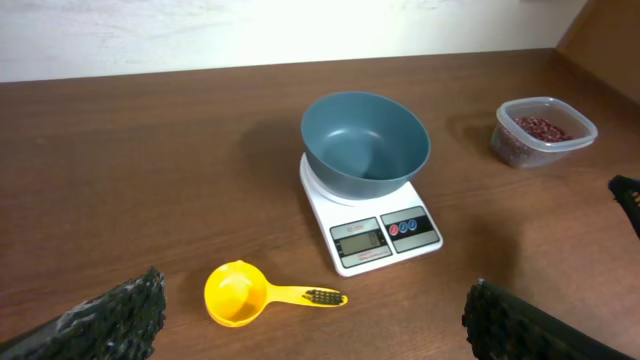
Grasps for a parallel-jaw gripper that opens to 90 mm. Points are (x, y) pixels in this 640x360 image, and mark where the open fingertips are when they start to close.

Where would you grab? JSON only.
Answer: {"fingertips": [[233, 342], [260, 268]]}

